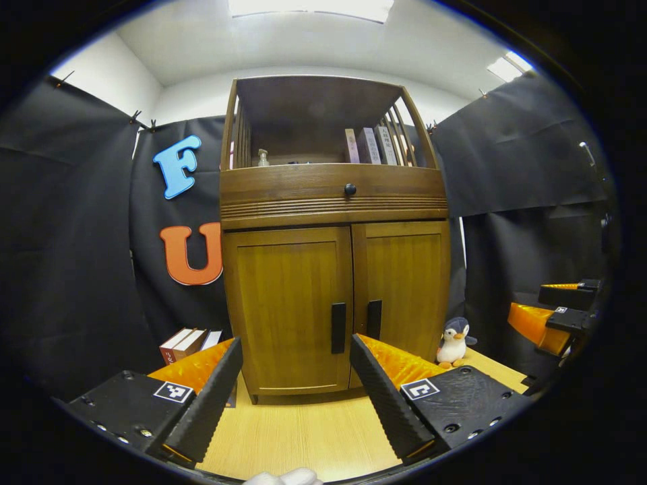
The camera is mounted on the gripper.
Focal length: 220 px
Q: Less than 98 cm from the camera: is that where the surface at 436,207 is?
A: Yep.
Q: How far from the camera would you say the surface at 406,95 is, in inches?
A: 20 in.
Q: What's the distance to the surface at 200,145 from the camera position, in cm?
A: 78 cm.
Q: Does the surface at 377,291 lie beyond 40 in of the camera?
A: Nope.
